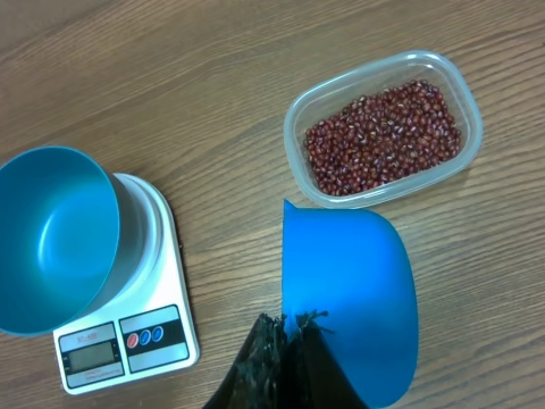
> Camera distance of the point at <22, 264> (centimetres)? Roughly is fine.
39
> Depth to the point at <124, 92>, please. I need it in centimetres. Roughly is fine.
48
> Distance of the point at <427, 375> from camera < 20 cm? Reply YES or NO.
NO
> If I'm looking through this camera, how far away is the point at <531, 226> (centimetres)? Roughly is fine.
32
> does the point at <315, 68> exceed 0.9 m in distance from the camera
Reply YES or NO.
NO
